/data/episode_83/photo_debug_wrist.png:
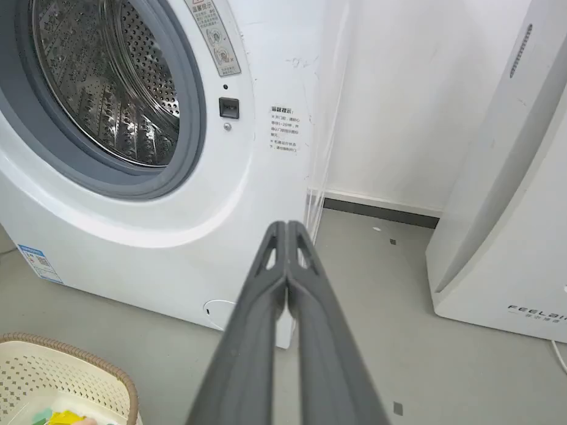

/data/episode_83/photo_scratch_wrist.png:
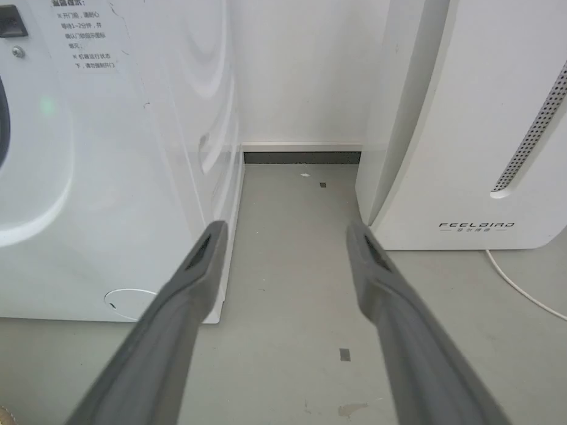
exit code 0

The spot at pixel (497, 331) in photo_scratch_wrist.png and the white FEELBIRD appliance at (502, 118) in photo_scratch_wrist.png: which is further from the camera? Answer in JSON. {"value": "spot at pixel (497, 331) in photo_scratch_wrist.png"}
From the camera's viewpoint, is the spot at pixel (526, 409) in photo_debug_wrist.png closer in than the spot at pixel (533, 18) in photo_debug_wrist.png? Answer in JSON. {"value": false}
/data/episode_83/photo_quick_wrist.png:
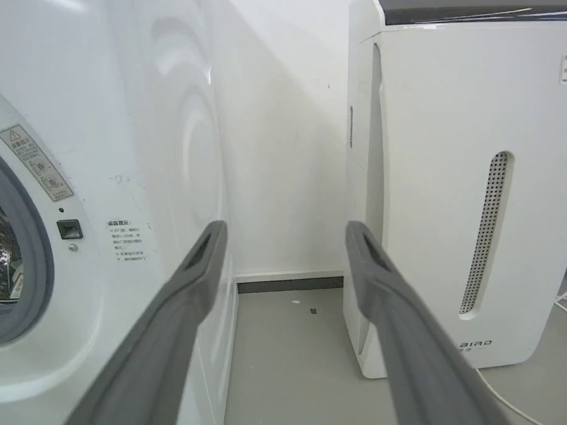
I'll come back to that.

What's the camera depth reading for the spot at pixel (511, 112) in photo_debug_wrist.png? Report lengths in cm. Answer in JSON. {"value_cm": 47.2}
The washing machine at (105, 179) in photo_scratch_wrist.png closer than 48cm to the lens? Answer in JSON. {"value": true}
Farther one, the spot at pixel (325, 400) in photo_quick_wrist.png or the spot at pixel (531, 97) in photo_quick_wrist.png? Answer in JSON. {"value": "spot at pixel (325, 400) in photo_quick_wrist.png"}
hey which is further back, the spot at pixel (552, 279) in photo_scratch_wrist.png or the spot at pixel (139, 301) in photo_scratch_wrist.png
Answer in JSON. {"value": "spot at pixel (552, 279) in photo_scratch_wrist.png"}
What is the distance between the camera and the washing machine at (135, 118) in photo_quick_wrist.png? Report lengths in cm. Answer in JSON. {"value_cm": 27.0}
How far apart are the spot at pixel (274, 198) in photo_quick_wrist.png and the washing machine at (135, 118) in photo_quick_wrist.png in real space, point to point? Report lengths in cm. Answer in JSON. {"value_cm": 58.8}
